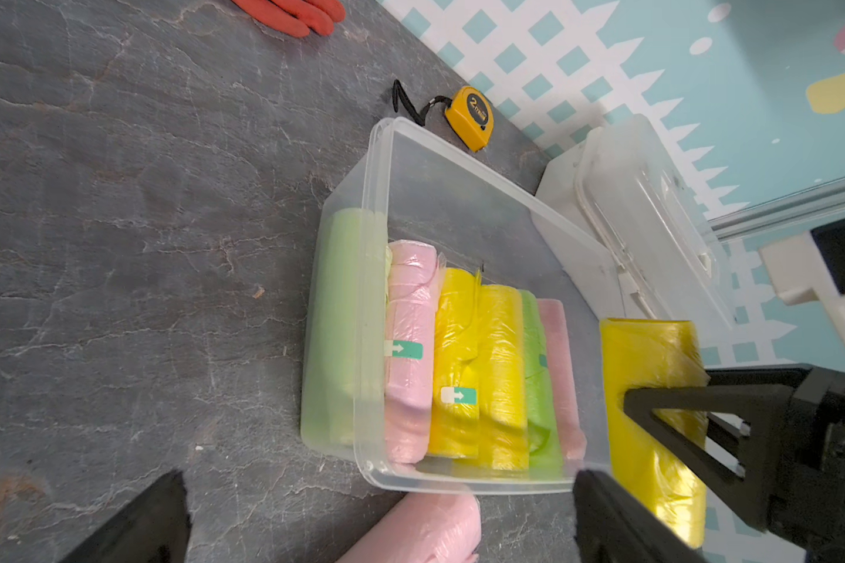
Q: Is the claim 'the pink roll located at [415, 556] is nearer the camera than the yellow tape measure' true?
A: yes
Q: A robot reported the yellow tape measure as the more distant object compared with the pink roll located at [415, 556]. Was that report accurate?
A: yes
